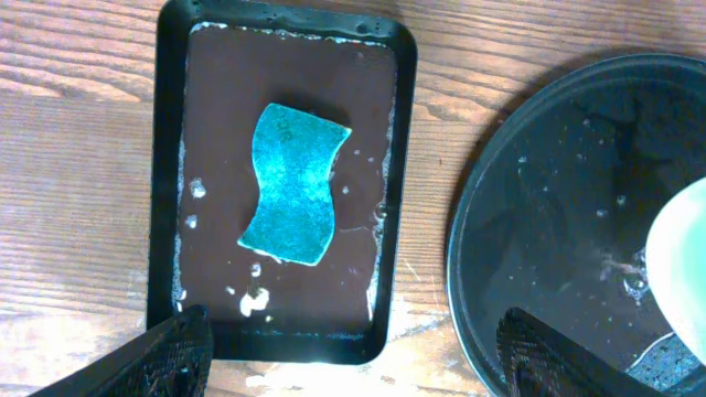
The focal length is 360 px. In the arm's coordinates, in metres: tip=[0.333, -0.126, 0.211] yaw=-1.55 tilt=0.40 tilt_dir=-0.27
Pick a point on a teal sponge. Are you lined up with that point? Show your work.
Teal sponge: pixel (293, 181)
Where the gripper would land: (325, 219)
Gap right in the picture ≈ -0.025 m
Gap up in the picture ≈ 0.033 m
Picture right, in the arm's axes = (cos(yaw), sin(yaw)) = (cos(-1.55), sin(-1.55)) = (0.021, -1.000)
Picture up, in the arm's axes = (-sin(yaw), cos(yaw)) = (1.000, 0.021)
Move = gap right × picture right + gap up × picture up = -0.025 × (0.021, -1.000) + 0.033 × (1.000, 0.021) = (0.032, 0.026) m
Target = tip + move = (0.333, -0.126) + (0.032, 0.026) = (0.365, -0.100) m
Distance to move = √(0.032² + 0.026²) = 0.041 m
Lined up (within 0.02 m)? 0.041 ≥ 0.02, so no
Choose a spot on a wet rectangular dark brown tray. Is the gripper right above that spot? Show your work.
Wet rectangular dark brown tray: pixel (177, 132)
Where the gripper would land: (325, 219)
Gap right in the picture ≈ -0.120 m
Gap up in the picture ≈ 0.071 m
Picture right, in the arm's axes = (cos(yaw), sin(yaw)) = (cos(-1.55), sin(-1.55)) = (0.021, -1.000)
Picture up, in the arm's axes = (-sin(yaw), cos(yaw)) = (1.000, 0.021)
Move = gap right × picture right + gap up × picture up = -0.120 × (0.021, -1.000) + 0.071 × (1.000, 0.021) = (0.068, 0.121) m
Target = tip + move = (0.333, -0.126) + (0.068, 0.121) = (0.401, -0.005) m
Distance to move = √(0.068² + 0.121²) = 0.139 m
Lined up (within 0.02 m)? 0.139 ≥ 0.02, so no
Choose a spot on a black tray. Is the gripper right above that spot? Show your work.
Black tray: pixel (552, 221)
Where the gripper would land: (325, 219)
Gap right in the picture ≈ 0.207 m
Gap up in the picture ≈ -0.004 m
Picture right, in the arm's axes = (cos(yaw), sin(yaw)) = (cos(-1.55), sin(-1.55)) = (0.021, -1.000)
Picture up, in the arm's axes = (-sin(yaw), cos(yaw)) = (1.000, 0.021)
Move = gap right × picture right + gap up × picture up = 0.207 × (0.021, -1.000) + (-0.004) × (1.000, 0.021) = (0.000, -0.207) m
Target = tip + move = (0.333, -0.126) + (0.000, -0.207) = (0.333, -0.333) m
Distance to move = √(0.000² + (-0.207)²) = 0.207 m
Lined up (within 0.02 m)? 0.207 ≥ 0.02, so no
